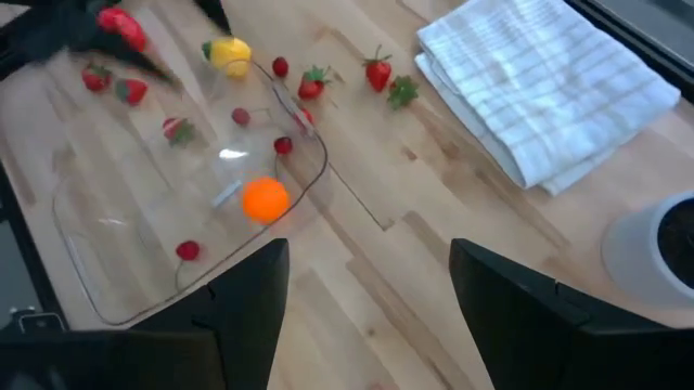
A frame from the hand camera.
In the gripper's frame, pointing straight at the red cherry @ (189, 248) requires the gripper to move down.
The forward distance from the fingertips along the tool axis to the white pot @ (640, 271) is 16.9 cm.
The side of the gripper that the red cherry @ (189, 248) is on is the left.
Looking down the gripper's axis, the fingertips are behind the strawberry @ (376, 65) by 36.0 cm.
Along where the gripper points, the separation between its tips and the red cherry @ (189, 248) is 25.9 cm.
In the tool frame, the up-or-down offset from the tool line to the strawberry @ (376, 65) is 5.2 cm up.
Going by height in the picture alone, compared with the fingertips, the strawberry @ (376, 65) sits higher.
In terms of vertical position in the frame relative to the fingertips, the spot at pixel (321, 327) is further down.
